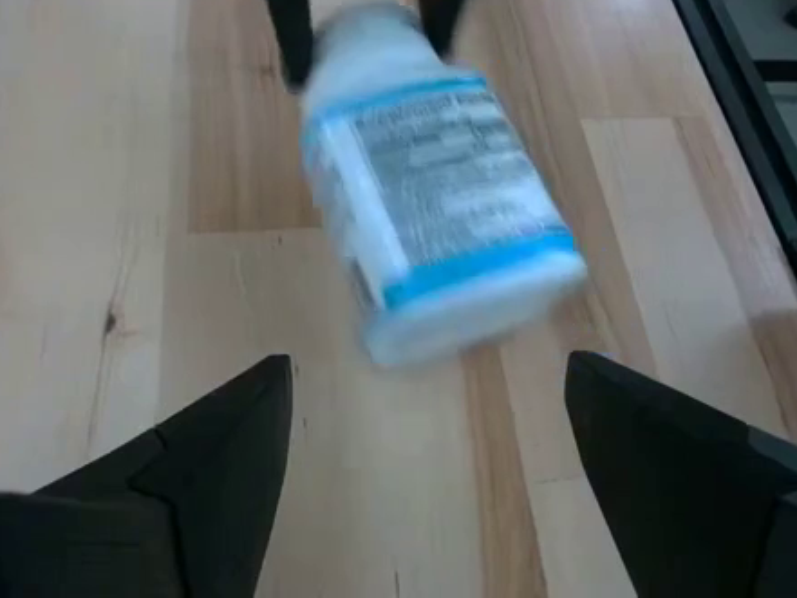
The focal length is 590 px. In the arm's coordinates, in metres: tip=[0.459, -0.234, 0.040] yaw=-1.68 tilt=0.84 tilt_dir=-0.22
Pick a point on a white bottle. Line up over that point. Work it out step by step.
White bottle: pixel (440, 215)
Where the gripper would land: (398, 429)
Error right in the picture ≈ 0.003 m
Error up in the picture ≈ 0.037 m
Picture right, in the arm's axes = (cos(yaw), sin(yaw)) = (cos(-1.68), sin(-1.68)) = (-0.109, -0.994)
Picture up, in the arm's axes = (-sin(yaw), cos(yaw)) = (0.994, -0.109)
Move = error right × picture right + error up × picture up = 0.003 × (-0.109, -0.994) + 0.037 × (0.994, -0.109) = (0.036, -0.007) m
Target = tip + move = (0.459, -0.234) + (0.036, -0.007) = (0.495, -0.241) m
Distance to move = √(0.036² + (-0.007)²) = 0.037 m
Lined up to begin with (within 0.02 m)? 0.037 ≥ 0.02, so no
